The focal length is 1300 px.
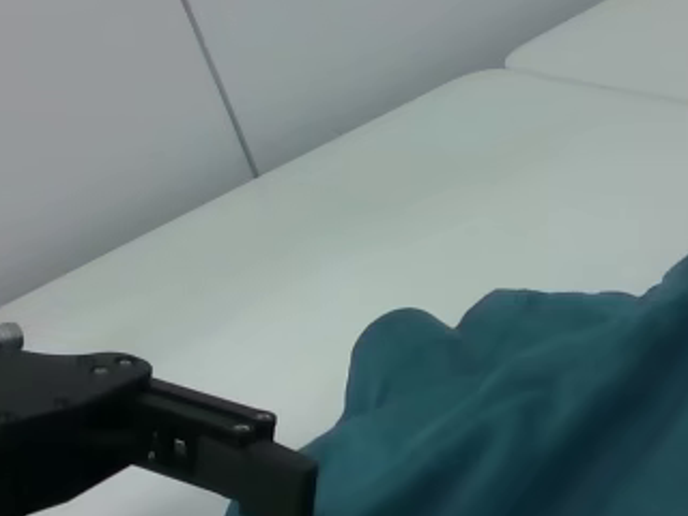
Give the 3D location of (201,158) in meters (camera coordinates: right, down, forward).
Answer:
(-0.095, -0.067, 0.872)

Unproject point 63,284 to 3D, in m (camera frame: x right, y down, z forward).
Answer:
(-0.173, 0.017, 0.807)

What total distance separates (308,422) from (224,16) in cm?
39.3

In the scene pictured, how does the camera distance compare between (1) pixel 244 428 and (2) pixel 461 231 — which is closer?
(1) pixel 244 428

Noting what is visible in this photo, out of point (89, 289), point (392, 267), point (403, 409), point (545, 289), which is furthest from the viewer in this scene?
point (89, 289)

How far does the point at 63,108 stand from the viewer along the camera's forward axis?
0.83m

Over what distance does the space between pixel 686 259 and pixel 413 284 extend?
0.471 ft

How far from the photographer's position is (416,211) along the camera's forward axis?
0.70 m

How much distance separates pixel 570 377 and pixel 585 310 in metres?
0.06

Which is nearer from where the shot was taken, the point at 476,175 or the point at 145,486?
the point at 145,486

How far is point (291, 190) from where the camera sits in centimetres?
80.2

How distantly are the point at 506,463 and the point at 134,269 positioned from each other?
1.297 ft

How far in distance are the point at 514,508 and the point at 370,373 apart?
0.13 meters

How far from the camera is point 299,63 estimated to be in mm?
879

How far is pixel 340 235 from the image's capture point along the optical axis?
2.320 ft

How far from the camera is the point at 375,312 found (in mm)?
606

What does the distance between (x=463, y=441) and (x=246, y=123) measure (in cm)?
46.6

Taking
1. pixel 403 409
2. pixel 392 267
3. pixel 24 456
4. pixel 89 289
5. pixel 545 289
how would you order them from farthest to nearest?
pixel 89 289 > pixel 392 267 > pixel 545 289 > pixel 403 409 > pixel 24 456

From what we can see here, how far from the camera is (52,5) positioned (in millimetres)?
810

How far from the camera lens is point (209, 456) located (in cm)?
34.6

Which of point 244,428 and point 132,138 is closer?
point 244,428

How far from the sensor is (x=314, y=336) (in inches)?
23.86

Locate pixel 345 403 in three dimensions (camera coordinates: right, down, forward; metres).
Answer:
(0.000, 0.059, 0.528)
